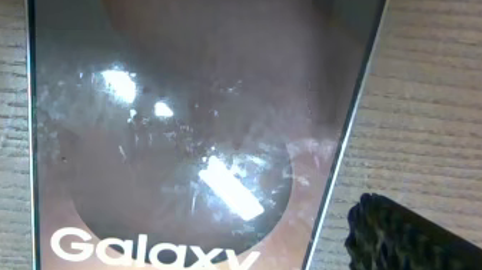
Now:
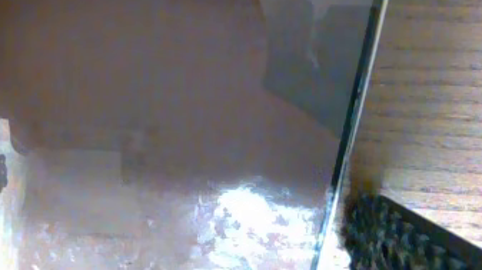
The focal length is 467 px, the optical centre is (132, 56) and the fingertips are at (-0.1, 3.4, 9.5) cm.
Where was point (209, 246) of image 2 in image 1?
[258, 135]
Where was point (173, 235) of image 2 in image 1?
[233, 123]
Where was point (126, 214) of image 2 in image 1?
[198, 105]
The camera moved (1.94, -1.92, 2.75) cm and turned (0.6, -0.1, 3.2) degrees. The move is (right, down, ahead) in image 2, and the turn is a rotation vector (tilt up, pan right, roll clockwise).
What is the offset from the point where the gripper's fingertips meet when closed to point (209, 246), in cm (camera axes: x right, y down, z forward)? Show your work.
Same point in image 1: (258, 135)
Lens distortion: small
Corrected for the turn = (258, 135) rotated by (-0.6, 0.1, -3.2) degrees = (263, 133)
Shift in y = 133 - 246 = -113 px
Pixels from centre = 133 - 56 = 77 px
Depth = (focal length × move down - pixels from centre × move ahead) / shift = (467 × (-1.92) - 77 × 2.75) / (-113) = (-896.64 - 211.75) / (-113) = -1108.39 / (-113) = 9.8 cm
Right of the camera = (x - centre x) × depth / focal length = (209 - 132) × 9.8 / 467 = 1.6 cm
Down from the camera = (y - centre y) × depth / focal length = (246 - 56) × 9.8 / 467 = 4.0 cm
From the fingertips = (right, down, depth) - fingertips = (1.6, 4.0, 9.8) - (-0.1, 3.4, 9.5) = (1.7, 0.6, 0.3) cm
Between the fingers? yes
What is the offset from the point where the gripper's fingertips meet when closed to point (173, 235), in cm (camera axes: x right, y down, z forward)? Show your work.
Same point in image 1: (233, 123)
Lens distortion: small
Corrected for the turn = (233, 123) rotated by (-0.6, 0.1, -3.2) degrees = (238, 122)
Shift in y = 122 - 235 = -113 px
Pixels from centre = 122 - 56 = 66 px
Depth = (focal length × move down - pixels from centre × move ahead) / shift = (467 × (-1.92) - 66 × 2.75) / (-113) = (-896.64 - 181.5) / (-113) = -1078.14 / (-113) = 9.5 cm
Right of the camera = (x - centre x) × depth / focal length = (173 - 132) × 9.5 / 467 = 0.8 cm
Down from the camera = (y - centre y) × depth / focal length = (235 - 56) × 9.5 / 467 = 3.6 cm
From the fingertips = (right, down, depth) - fingertips = (0.8, 3.6, 9.5) - (-0.1, 3.4, 9.5) = (0.9, 0.2, 0.0) cm
Between the fingers? yes
